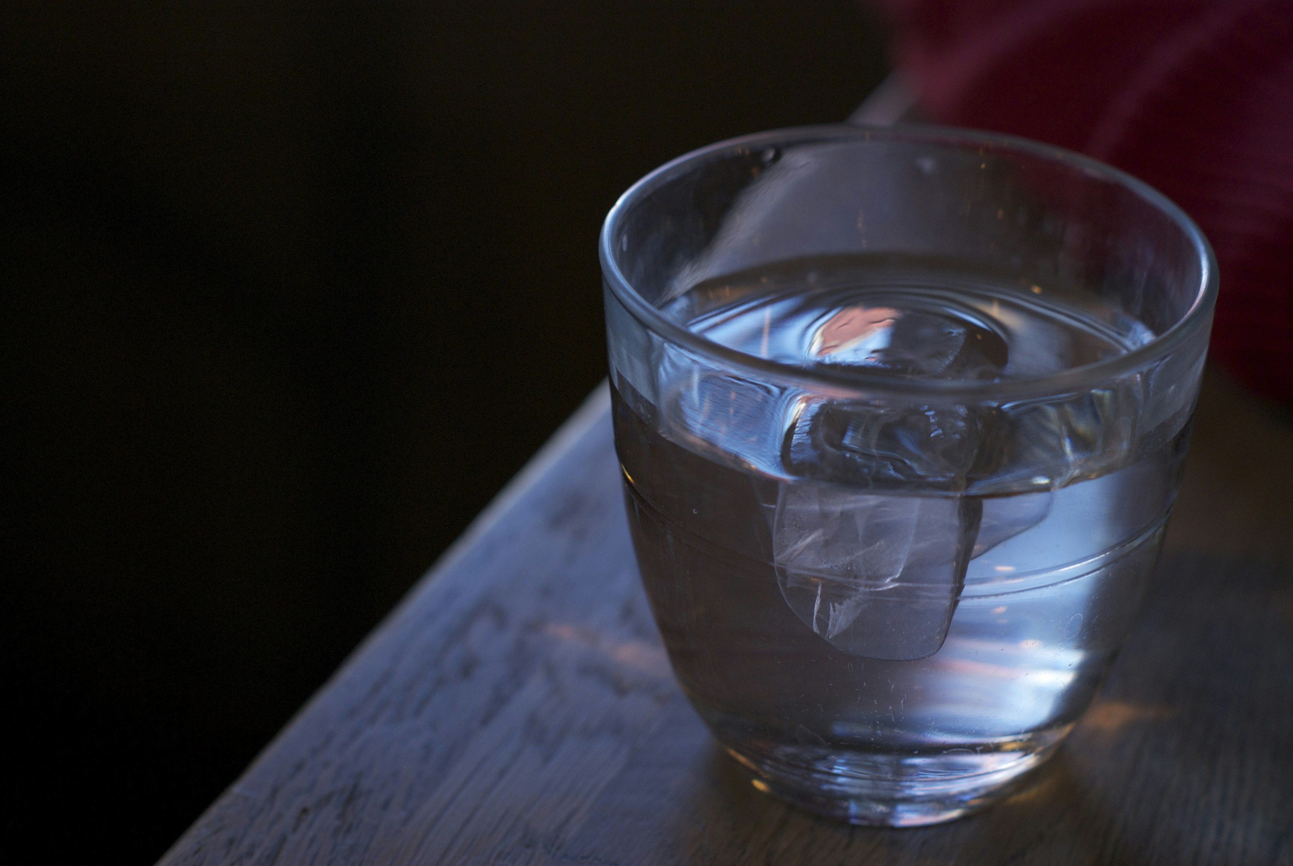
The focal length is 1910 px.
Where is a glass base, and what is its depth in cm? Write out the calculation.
Location: (890, 790)
Edges: (750, 782), (1019, 787)
Apparent size = √((1019 − 750)² + (787 − 782)²) = 269 px
True size ≈ 4.1 cm
Depth = focal length × true size ÷ apparent size = 1910 × 4.1 ÷ 269 = 29.1 cm
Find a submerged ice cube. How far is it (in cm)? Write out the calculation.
Location: (890, 521)
Edges: (828, 640), (954, 405)
Apparent size = √((954 − 828)² + (640 − 405)²) = 267 px
True size ≈ 3.6 cm
Depth = focal length × true size ÷ apparent size = 1910 × 3.6 ÷ 267 = 25.8 cm
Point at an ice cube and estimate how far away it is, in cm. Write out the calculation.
Location: (874, 566)
Edges: (773, 538), (960, 589)
Apparent size = √((960 − 773)² + (589 − 538)²) = 194 px
True size ≈ 2.6 cm
Depth = focal length × true size ÷ apparent size = 1910 × 2.6 ÷ 194 = 25.6 cm
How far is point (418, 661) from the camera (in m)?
0.33
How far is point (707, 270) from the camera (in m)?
0.31
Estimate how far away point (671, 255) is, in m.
0.30
